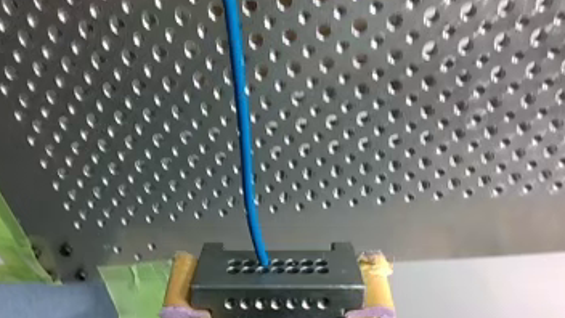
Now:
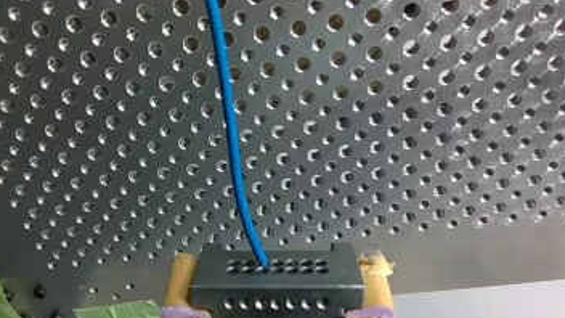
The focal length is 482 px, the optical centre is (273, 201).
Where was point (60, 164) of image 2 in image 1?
[87, 126]
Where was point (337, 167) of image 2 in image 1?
[355, 134]
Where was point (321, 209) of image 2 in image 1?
[338, 176]
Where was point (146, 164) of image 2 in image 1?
[170, 129]
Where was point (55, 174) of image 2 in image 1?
[83, 135]
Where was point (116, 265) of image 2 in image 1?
[139, 226]
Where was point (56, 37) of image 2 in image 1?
[86, 0]
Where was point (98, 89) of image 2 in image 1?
[125, 52]
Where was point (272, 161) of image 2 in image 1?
[291, 127]
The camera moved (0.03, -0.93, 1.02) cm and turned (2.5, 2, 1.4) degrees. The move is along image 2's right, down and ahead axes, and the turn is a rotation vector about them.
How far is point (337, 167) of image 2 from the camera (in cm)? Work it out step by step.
Match in image 1: (355, 134)
Lens distortion: small
With the camera's turn undone = (355, 134) rotated by (-2.5, -2, -1.4) degrees = (336, 154)
Parallax in y = 154 - 167 = -13 px
Pixels from centre = 154 - 201 = -47 px
Depth = (focal length · move down - pixels from centre · move ahead) / parallax = (482 · (-0.93) - (-47) · 1.02) / (-13) = (-448.26 - (-47.94)) / (-13) = -400.32 / (-13) = 30.8 cm
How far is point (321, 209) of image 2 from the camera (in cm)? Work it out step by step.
Match in image 1: (338, 176)
Lens distortion: small
With the camera's turn undone = (338, 176) rotated by (-2.5, -2, -1.4) degrees = (320, 196)
Parallax in y = 196 - 209 = -13 px
Pixels from centre = 196 - 201 = -5 px
Depth = (focal length · move down - pixels from centre · move ahead) / parallax = (482 · (-0.93) - (-5) · 1.02) / (-13) = (-448.26 - (-5.1)) / (-13) = -443.16 / (-13) = 34.1 cm
